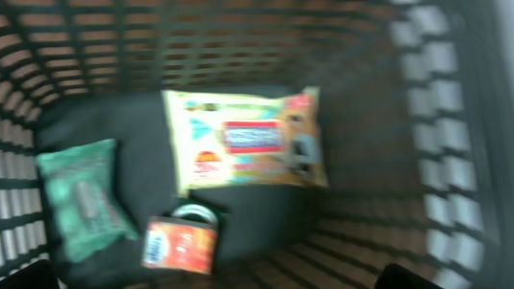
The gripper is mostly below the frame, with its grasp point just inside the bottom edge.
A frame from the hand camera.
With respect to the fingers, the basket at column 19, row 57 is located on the left.
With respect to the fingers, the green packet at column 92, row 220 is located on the left.
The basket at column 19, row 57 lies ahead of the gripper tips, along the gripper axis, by 19.9 cm.
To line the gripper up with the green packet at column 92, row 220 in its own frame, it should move 14.7 cm left and 12.6 cm down.
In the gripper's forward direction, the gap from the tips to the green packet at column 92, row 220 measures 21.2 cm.
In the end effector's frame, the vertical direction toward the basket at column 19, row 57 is up.
